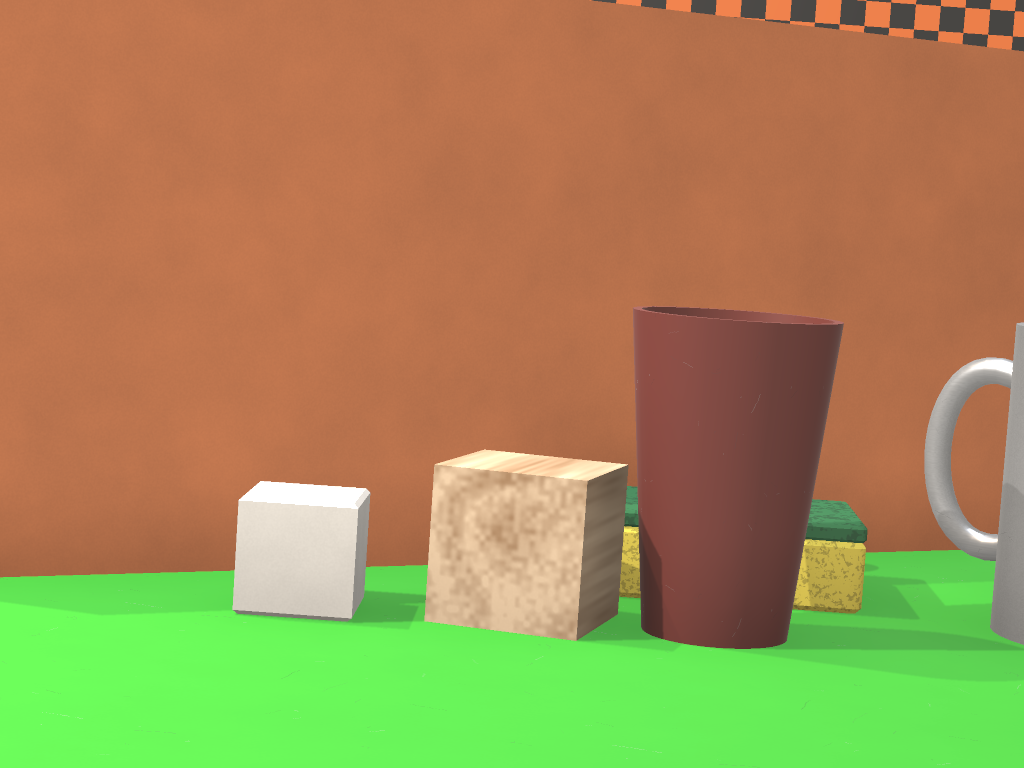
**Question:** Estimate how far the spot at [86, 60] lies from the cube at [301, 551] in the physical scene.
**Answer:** Straight-line distance, the cube at [301, 551] to the spot at [86, 60]: 18.6 centimetres.

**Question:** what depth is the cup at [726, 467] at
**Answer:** The range from the camera to the cup at [726, 467] is 70.5 centimetres.

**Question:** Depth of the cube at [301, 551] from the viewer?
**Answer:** The distance between the lens and the cube at [301, 551] is 71.6 centimetres.

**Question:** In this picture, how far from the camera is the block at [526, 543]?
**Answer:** The camera sees the block at [526, 543] at a depth of 71.5 centimetres.

